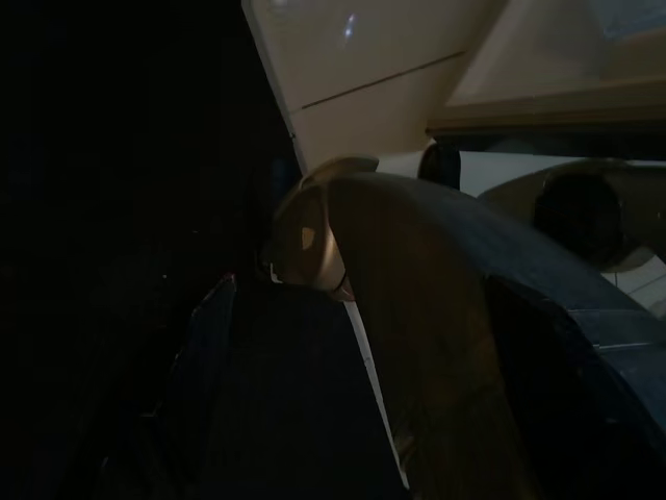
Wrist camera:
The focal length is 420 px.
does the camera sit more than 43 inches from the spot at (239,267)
no
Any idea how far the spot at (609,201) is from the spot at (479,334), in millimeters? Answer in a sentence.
The spot at (609,201) and the spot at (479,334) sit about 237 millimeters from each other.
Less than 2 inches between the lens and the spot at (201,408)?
no
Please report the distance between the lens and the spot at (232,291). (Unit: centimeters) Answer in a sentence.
The spot at (232,291) has a depth from the camera of 11.0 centimeters.
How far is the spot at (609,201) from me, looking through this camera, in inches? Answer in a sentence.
The spot at (609,201) has a depth from the camera of 11.1 inches.
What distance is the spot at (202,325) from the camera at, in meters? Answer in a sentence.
The spot at (202,325) lies at roughly 0.087 meters from the camera.
